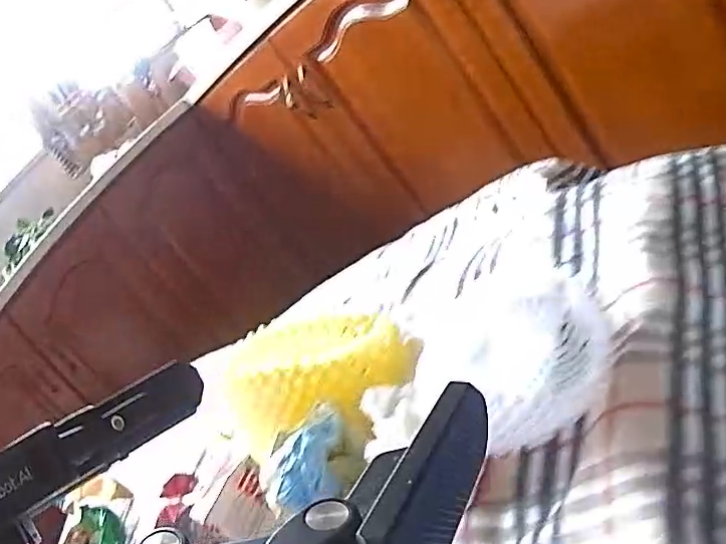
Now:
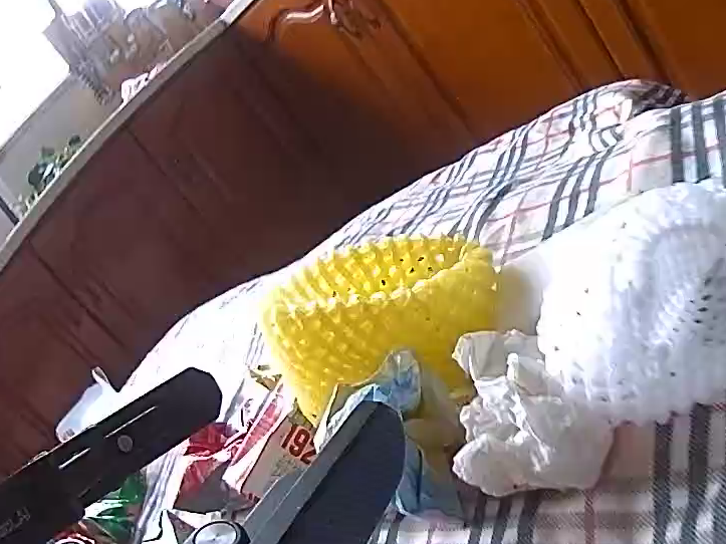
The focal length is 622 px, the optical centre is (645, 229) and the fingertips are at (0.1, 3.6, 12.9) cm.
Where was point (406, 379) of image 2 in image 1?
[327, 425]
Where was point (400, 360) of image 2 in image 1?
[322, 410]
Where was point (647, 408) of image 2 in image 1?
[509, 444]
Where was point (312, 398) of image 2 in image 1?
[258, 444]
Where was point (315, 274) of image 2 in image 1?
[260, 344]
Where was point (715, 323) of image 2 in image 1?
[560, 375]
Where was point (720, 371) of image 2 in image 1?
[556, 413]
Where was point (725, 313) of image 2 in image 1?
[567, 367]
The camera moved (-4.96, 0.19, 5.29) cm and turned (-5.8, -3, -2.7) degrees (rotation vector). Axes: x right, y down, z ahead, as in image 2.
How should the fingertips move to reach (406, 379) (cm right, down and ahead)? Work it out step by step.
Same point in image 1: (327, 425)
Lens distortion: too large to triangulate
Depth ≈ 21.8 cm
Right of the camera ≈ -9.1 cm
Down from the camera ≈ 5.7 cm
Offset = (right, down, depth) − fingertips = (-9.1, 5.7, 21.8) − (0.1, 3.6, 12.9) = (-9.2, 2.1, 8.9) cm
Would the fingertips close on that exact spot? no
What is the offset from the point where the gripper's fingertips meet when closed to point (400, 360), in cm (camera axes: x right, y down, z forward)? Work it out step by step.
Same point in image 1: (322, 410)
Lens distortion: too large to triangulate
Depth ≈ 22.0 cm
Right of the camera ≈ -9.3 cm
Down from the camera ≈ 5.0 cm
Offset = (right, down, depth) − fingertips = (-9.3, 5.0, 22.0) − (0.1, 3.6, 12.9) = (-9.4, 1.4, 9.1) cm
Would the fingertips close on that exact spot? no
